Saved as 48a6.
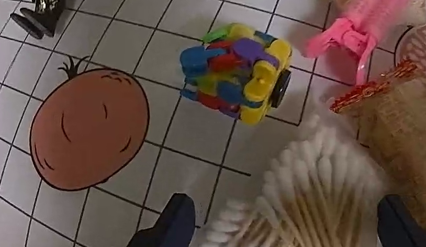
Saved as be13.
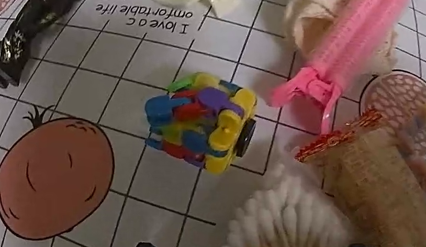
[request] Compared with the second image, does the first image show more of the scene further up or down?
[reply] down
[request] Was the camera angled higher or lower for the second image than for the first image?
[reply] higher
